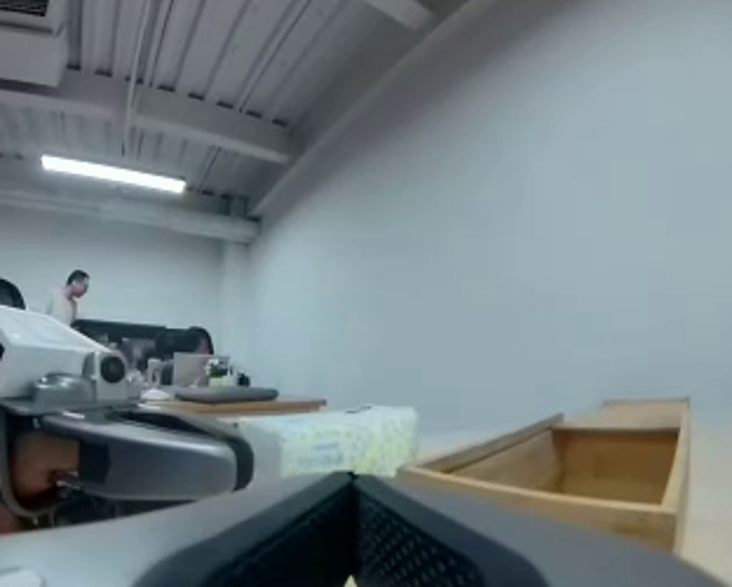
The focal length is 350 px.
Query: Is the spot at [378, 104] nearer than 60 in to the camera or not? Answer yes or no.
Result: no
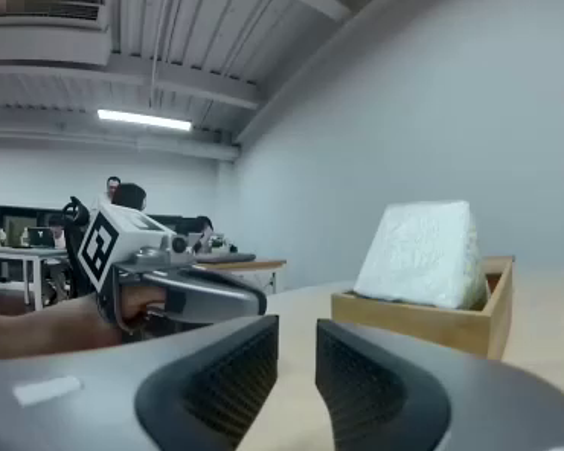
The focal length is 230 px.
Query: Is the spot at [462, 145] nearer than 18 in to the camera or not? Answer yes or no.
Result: no
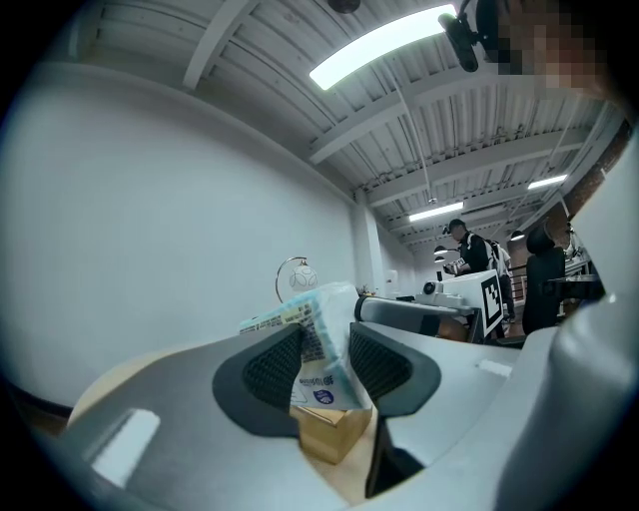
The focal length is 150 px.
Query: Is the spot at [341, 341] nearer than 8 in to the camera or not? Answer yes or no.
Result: yes
